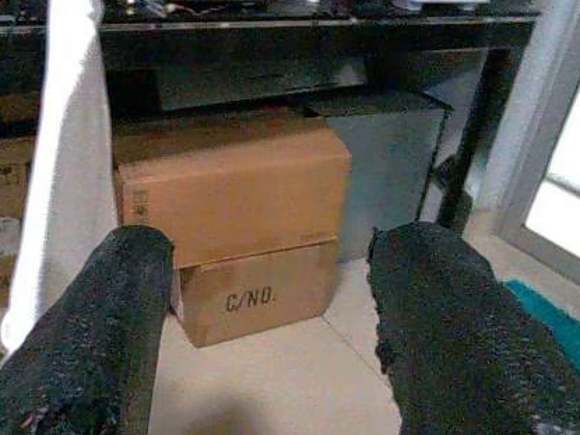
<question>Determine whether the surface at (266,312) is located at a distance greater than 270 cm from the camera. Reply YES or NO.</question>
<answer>NO</answer>
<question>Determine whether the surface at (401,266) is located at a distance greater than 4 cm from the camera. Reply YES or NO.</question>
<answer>YES</answer>
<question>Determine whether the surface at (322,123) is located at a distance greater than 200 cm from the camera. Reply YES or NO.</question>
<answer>NO</answer>
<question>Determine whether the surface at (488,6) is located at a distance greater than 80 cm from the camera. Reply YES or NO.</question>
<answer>YES</answer>
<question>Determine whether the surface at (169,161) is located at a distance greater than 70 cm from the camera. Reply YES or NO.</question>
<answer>YES</answer>
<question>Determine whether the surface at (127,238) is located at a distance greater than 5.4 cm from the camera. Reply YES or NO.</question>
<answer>YES</answer>
